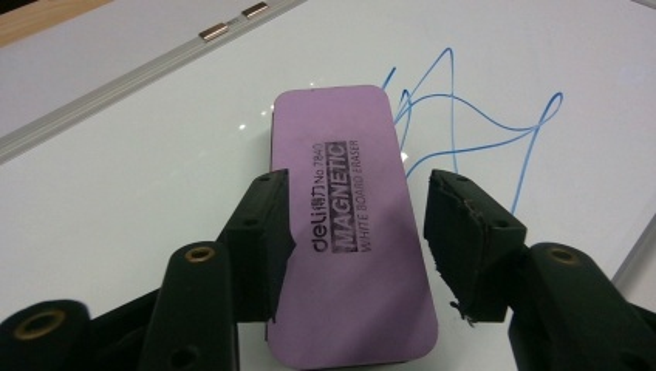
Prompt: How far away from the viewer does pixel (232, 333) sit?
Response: Depth: 5.1 cm.

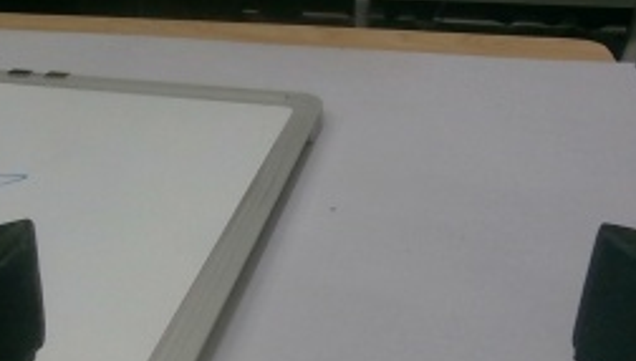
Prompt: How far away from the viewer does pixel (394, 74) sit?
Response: Depth: 39.7 cm.

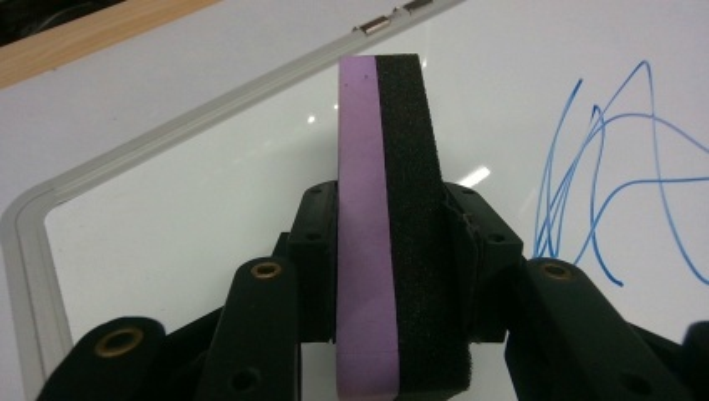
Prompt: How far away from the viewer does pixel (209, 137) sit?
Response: Depth: 18.7 cm.

